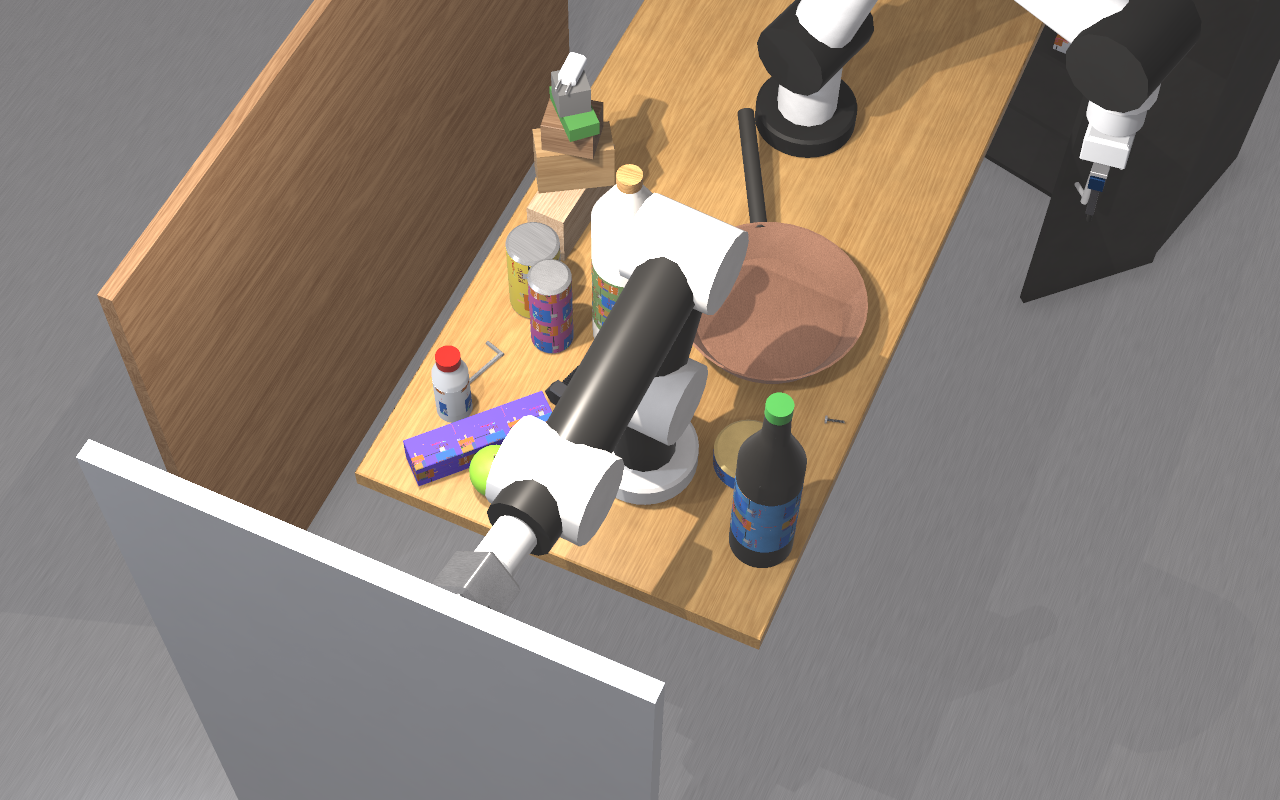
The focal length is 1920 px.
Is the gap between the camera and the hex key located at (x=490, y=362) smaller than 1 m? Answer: Nope
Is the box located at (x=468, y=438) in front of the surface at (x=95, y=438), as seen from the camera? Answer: Yep
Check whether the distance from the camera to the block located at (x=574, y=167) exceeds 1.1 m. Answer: Yep
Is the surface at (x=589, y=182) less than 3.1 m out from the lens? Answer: Yep
